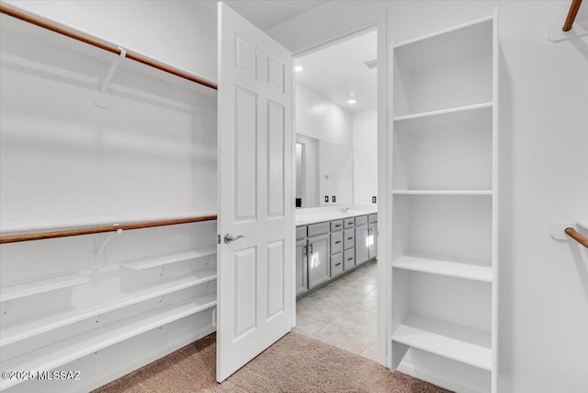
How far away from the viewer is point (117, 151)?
1.87m

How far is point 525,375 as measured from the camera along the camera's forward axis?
157cm

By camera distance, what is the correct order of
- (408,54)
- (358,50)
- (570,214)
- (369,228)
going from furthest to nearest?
1. (369,228)
2. (358,50)
3. (408,54)
4. (570,214)

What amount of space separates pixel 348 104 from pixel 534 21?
3573 mm

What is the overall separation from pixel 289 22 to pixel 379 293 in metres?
2.30

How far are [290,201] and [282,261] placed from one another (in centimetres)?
50

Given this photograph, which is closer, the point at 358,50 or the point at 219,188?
the point at 219,188

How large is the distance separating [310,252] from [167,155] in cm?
186

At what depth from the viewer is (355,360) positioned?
2096 millimetres

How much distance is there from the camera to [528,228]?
1574 mm

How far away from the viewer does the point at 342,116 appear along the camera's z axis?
5.25 metres

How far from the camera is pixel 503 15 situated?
1.65m

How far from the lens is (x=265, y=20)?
255 cm

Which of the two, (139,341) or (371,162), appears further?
(371,162)

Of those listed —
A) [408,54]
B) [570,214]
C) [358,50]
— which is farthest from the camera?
[358,50]

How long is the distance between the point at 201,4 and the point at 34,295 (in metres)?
2.24

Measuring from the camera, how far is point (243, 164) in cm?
198

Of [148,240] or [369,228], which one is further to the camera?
[369,228]

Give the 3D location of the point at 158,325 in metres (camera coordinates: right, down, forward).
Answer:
(-0.84, 0.80, 1.83)

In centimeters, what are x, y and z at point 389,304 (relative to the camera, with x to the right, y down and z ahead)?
(59, 67, 185)

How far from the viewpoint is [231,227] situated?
6.20ft

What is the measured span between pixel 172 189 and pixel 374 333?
6.60 feet

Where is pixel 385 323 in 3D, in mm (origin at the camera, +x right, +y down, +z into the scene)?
(622, 863, 2012)
